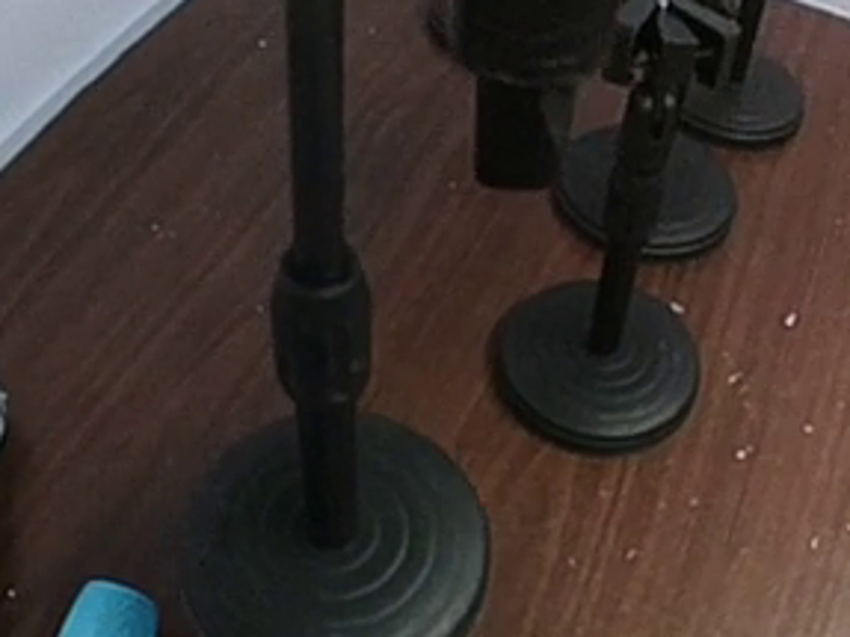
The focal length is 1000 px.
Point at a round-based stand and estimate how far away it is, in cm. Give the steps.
Position in the image: (327, 626)
Endpoints: (185, 561), (487, 561)
Apparent span = 487 - 185 = 302 px
Real span ≈ 10.6 cm
Distance from the camera = focal length · real span / apparent span = 1000 · 10.6 / 302 = 35.1 cm
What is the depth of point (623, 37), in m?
0.341
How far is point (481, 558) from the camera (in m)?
0.351
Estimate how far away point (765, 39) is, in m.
0.724
